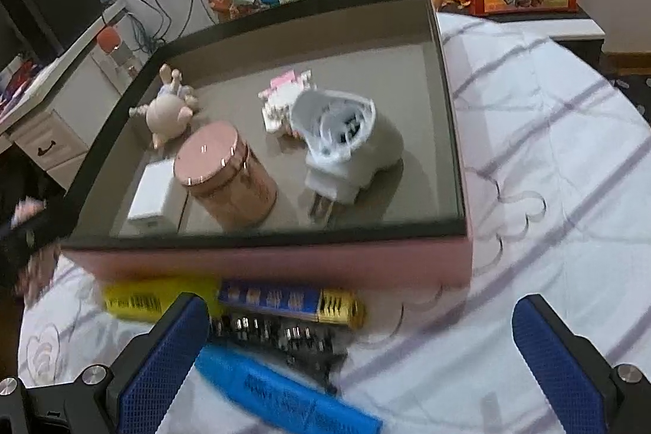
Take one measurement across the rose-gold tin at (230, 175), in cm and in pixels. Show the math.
True size ≈ 4.3 cm
Edges: (196, 201), (256, 156)
Apparent size = √((256 − 196)² + (201 − 156)²) = 75 px
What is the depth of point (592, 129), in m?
0.202
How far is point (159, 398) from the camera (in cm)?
7.1
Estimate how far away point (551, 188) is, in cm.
18.7
